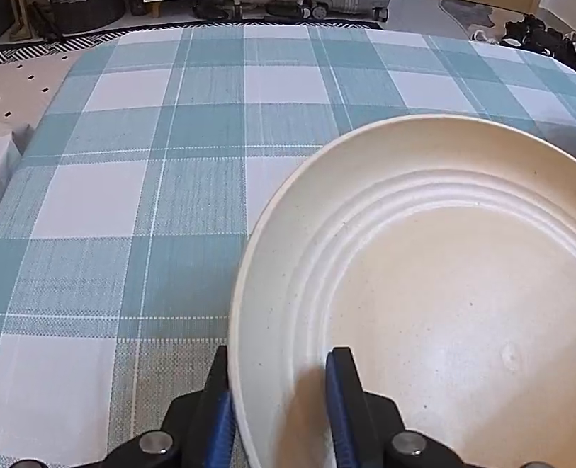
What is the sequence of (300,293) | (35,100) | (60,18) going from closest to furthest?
(300,293)
(35,100)
(60,18)

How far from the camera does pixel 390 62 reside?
47.4 centimetres

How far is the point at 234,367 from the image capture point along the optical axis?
0.339ft

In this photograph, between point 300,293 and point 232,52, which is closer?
point 300,293

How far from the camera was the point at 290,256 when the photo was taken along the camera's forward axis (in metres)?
0.145

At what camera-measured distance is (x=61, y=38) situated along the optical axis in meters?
1.579

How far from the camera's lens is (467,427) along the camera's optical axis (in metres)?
0.134

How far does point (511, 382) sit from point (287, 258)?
0.100 metres

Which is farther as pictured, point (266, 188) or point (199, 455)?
point (266, 188)

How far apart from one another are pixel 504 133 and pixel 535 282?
73 millimetres

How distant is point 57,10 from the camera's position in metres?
1.551

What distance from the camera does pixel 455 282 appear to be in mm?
164

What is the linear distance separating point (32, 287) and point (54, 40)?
70.82 inches

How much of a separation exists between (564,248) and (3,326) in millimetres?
318

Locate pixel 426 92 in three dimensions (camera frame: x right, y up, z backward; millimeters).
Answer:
(151, 155, -436)

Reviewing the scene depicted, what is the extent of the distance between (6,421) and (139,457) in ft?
0.607

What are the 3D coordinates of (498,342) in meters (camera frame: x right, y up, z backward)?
(0.083, -0.042, -0.153)

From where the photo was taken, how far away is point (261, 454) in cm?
9.5

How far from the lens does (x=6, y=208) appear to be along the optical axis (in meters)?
0.289

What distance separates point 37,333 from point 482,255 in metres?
0.246

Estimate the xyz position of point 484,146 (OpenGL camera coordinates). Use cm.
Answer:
(9.3, 4.2, -18.8)

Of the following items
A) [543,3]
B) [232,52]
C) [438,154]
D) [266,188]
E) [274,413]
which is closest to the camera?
[274,413]

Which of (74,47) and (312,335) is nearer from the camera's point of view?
(312,335)
